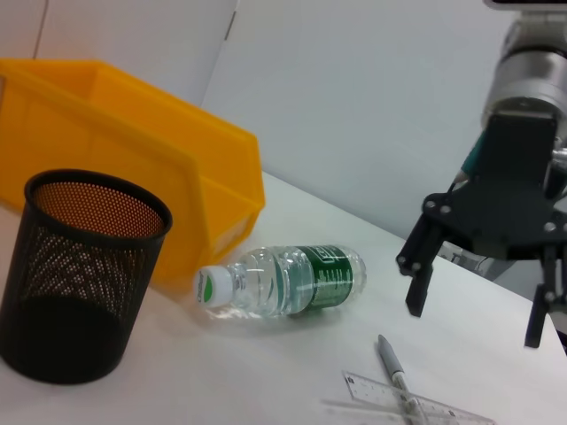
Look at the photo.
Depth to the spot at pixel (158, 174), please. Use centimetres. That's 41.6 centimetres.
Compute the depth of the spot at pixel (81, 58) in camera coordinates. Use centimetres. Around 53.6 centimetres.
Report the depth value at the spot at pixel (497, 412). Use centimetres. Maybe 47.3 centimetres.
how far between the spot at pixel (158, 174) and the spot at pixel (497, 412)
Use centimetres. Looks like 35.2 centimetres.
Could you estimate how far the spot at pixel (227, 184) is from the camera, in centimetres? The spot at pixel (227, 184) sits about 53.7 centimetres away.
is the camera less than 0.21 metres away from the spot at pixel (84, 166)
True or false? false
